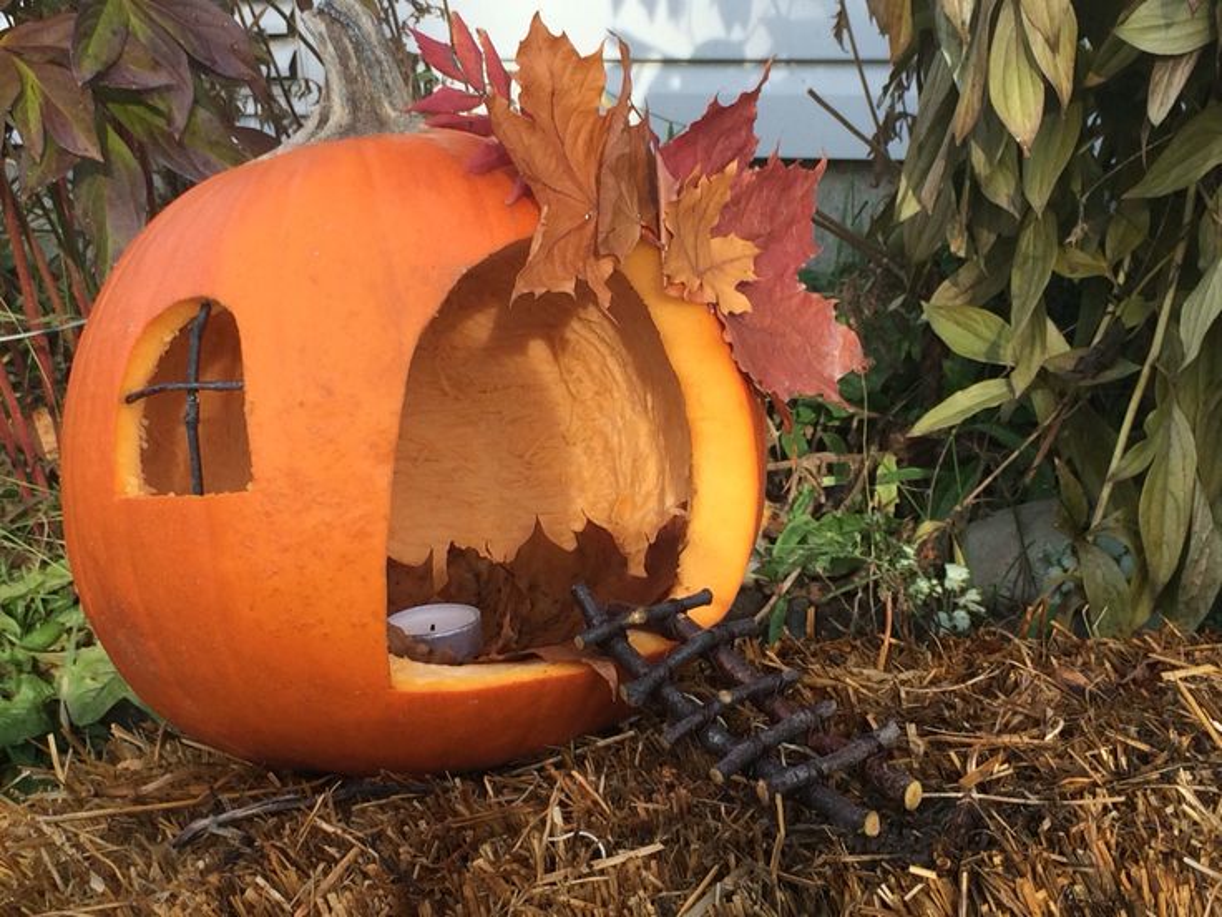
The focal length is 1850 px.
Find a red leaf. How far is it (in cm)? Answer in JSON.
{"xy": [777, 294], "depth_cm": 71.9}
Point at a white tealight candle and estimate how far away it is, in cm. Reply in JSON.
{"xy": [444, 627], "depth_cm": 76.2}
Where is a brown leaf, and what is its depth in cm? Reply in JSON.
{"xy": [558, 160], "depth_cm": 67.0}
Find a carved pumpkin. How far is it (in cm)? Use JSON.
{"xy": [382, 456], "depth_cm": 64.5}
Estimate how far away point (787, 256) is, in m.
0.72
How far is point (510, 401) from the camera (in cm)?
83.8
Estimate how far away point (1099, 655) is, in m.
0.75
